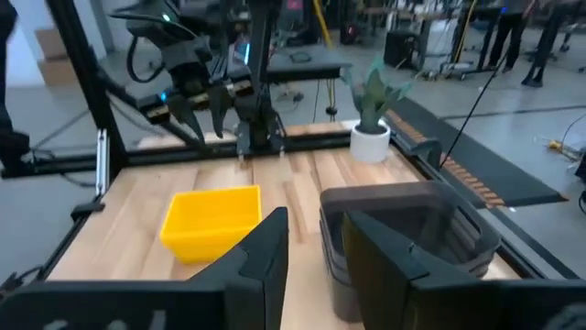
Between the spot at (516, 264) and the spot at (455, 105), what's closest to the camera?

spot at (516, 264)

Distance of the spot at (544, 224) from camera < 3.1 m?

Yep

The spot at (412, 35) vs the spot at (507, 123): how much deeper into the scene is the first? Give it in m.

1.47

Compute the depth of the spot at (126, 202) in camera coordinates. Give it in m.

0.63

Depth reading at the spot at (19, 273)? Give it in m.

0.48

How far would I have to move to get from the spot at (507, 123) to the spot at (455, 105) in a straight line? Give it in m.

0.58

